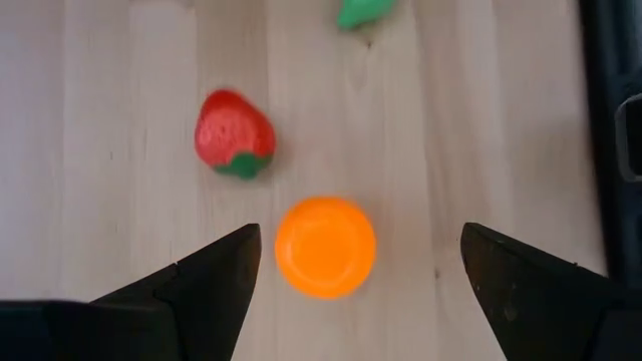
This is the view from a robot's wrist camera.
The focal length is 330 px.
<question>Relative to the photo, should the red toy strawberry at (233,134) be pushed down or up so it arrives at the orange toy fruit at (325,247)?</question>
<answer>Down.</answer>
<question>Which way must the red toy strawberry at (233,134) move, left or right in the image, to line up with the gripper?</question>
<answer>Right.</answer>
